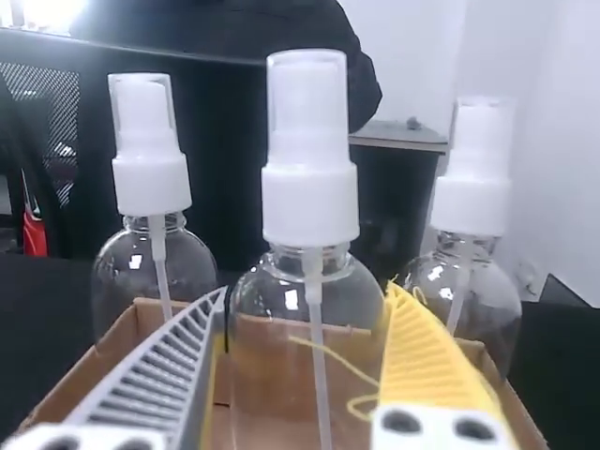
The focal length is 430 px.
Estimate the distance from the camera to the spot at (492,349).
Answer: 132 millimetres.
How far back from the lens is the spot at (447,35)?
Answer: 1468 millimetres.
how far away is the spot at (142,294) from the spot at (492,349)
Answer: 114 millimetres.
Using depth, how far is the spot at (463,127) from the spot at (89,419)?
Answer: 119 millimetres.
